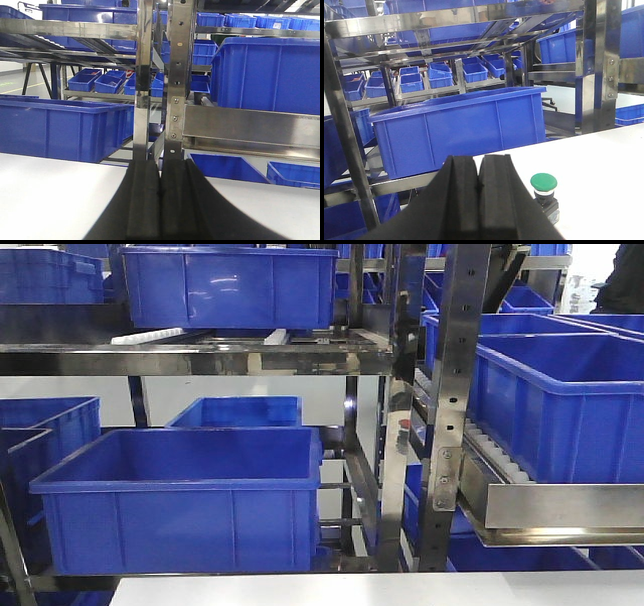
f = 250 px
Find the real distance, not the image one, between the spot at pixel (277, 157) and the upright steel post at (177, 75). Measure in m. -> Around 0.305 m, point to point.
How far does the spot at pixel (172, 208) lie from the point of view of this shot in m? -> Maybe 0.080 m.
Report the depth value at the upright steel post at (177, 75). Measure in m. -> 0.649 m.
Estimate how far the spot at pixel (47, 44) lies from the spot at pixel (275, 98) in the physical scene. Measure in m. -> About 0.839 m, straight-line.
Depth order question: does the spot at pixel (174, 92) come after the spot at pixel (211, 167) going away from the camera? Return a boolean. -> false
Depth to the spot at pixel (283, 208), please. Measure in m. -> It's roughly 0.493 m from the lens.
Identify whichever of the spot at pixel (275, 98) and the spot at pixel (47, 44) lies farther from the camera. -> The spot at pixel (47, 44) is further.
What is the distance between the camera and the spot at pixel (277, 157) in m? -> Looks like 0.536 m.
